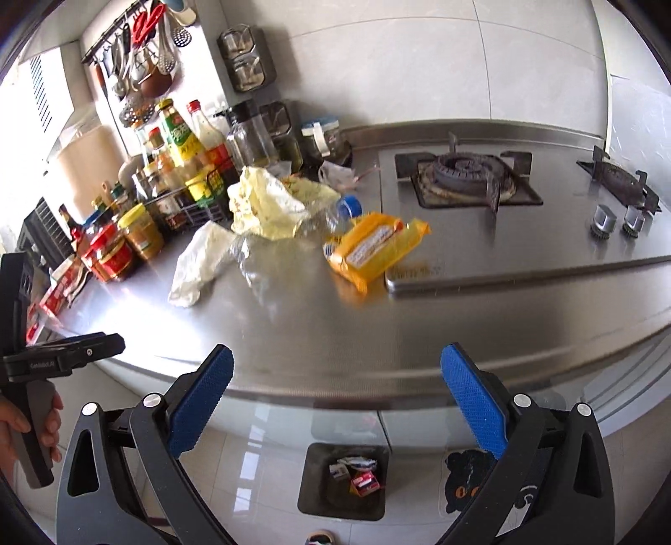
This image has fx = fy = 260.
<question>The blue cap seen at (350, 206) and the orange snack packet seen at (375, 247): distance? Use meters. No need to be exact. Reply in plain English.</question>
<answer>From the blue cap seen at (350, 206) to the orange snack packet seen at (375, 247) it is 0.08 meters.</answer>
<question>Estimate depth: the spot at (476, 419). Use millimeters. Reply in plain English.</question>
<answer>The spot at (476, 419) is at a depth of 69 millimeters.</answer>
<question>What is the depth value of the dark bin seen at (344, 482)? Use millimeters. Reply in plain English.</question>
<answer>Along the camera's viewing axis, the dark bin seen at (344, 482) is 534 millimeters out.</answer>
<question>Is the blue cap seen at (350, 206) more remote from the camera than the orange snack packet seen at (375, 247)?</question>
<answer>yep</answer>
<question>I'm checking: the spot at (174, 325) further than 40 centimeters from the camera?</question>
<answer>nope</answer>
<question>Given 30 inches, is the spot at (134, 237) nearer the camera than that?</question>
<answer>yep</answer>
